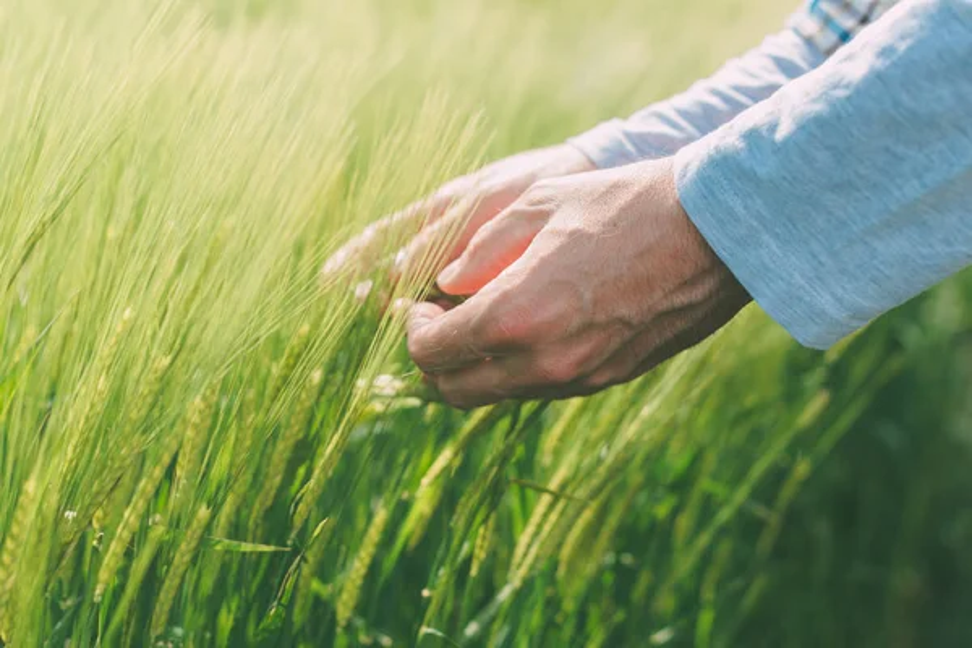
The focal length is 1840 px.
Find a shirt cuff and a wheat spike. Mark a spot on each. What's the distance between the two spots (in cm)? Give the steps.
Shirt cuff: at (758, 243), depth ≈ 90.2 cm
Wheat spike: at (133, 517), depth ≈ 81.4 cm
Offset in the image plane ≈ 31.6 cm
Depth offset = 90.2 − 81.4 = 8.8 cm
Straight-line distance = √(offset in the image plane² + depth offset²) = √(31.6² + 8.8²) = 32.8 cm
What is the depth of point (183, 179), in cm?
85.6
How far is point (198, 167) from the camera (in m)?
0.856
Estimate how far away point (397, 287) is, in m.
0.907
